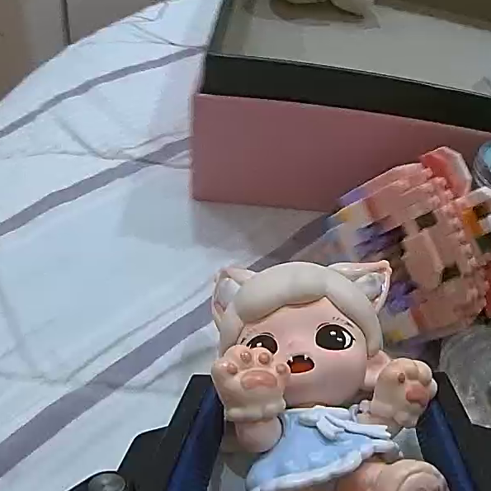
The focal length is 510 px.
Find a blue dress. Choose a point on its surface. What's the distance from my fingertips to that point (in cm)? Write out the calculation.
Where the fingertips would meet: at (313, 388), depth ~ 13.1 cm
Blue dress: at (323, 444), depth ~ 9.4 cm
Ahead = object depth - fingertip depth = 9.4 - 13.1 = -3.7 cm
Right of the fingertips ~ 0.2 cm
Down from the fingertips ~ 0.2 cm
Total distance = sqrt(ahead**2 + right**2 + down**2) = sqrt((-3.7)**2 + 0.2**2 + 0.2**2) = 3.7 cm
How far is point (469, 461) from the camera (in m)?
0.081
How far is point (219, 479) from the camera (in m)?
0.118
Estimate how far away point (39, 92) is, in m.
0.208
